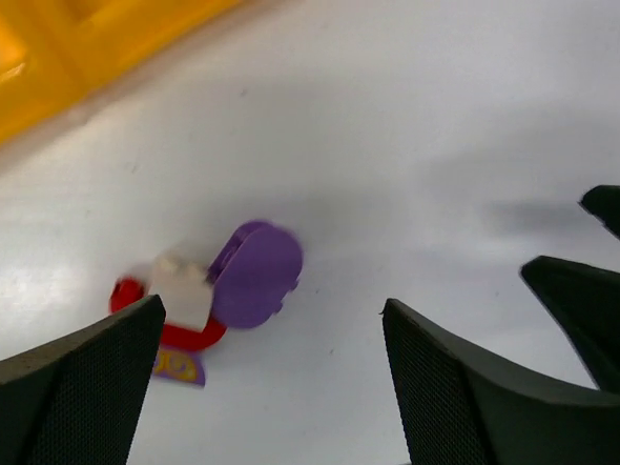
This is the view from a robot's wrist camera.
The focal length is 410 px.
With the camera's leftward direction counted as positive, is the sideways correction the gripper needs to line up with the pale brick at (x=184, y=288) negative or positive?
Positive.
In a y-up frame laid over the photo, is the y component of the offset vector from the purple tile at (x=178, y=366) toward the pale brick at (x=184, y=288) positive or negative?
Positive.
